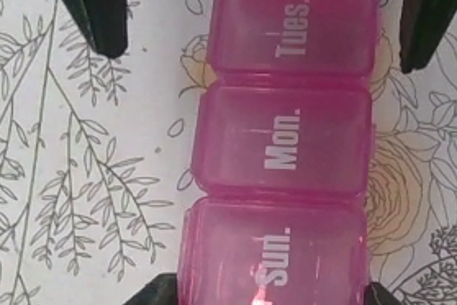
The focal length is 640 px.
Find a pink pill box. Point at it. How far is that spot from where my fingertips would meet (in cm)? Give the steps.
Where the fingertips would meet: pixel (271, 293), depth ≈ 14.9 cm
Pink pill box: pixel (280, 268), depth ≈ 13.3 cm
Ahead = object depth − fingertip depth = 13.3 − 14.9 = -1.6 cm
Right of the fingertips ≈ 0.2 cm
Down from the fingertips ≈ -0.7 cm
Straight-line distance = √(ahead² + right² + down²) = √((-1.6)² + 0.2² + (-0.7)²) = 1.8 cm
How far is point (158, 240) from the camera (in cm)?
18.0
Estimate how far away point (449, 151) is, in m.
0.181
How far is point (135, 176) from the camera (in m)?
0.184
